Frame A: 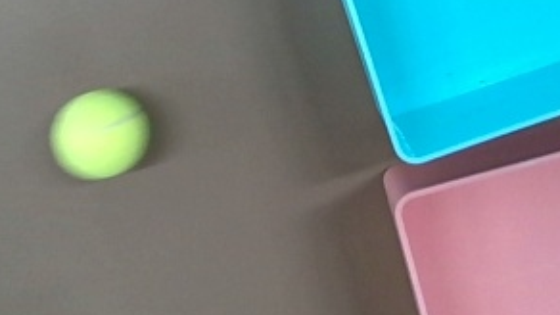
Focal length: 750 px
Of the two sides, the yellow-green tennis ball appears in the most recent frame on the left.
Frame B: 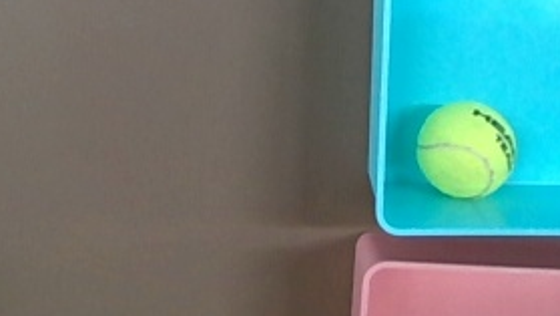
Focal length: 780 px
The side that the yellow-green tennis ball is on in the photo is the right.
